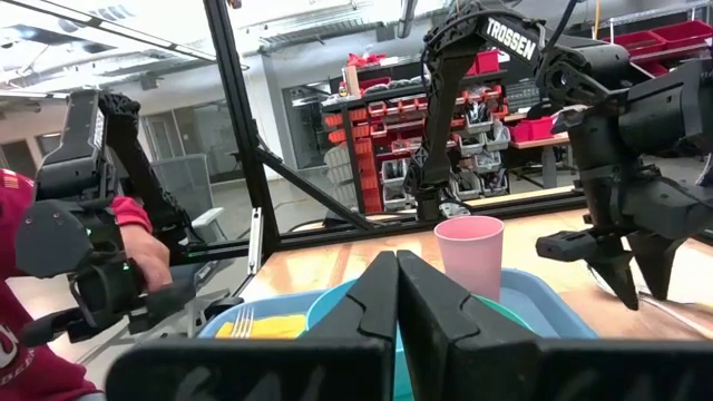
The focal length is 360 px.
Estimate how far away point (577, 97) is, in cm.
35.7
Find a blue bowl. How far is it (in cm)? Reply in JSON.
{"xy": [325, 299], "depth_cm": 38.6}
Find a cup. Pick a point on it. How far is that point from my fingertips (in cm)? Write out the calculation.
Where the fingertips would meet: pixel (393, 263), depth: about 10.9 cm
Cup: pixel (479, 276), depth: about 41.6 cm
Ahead = object depth - fingertip depth = 41.6 - 10.9 = 30.7 cm
Right of the fingertips: about 13.0 cm
Down from the fingertips: about 6.8 cm
Total distance = sqrt(ahead^2 + right^2 + down^2) = sqrt(30.7^2 + 13.0^2 + 6.8^2) = 34.0 cm
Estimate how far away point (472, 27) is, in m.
0.498
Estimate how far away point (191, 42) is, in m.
4.479
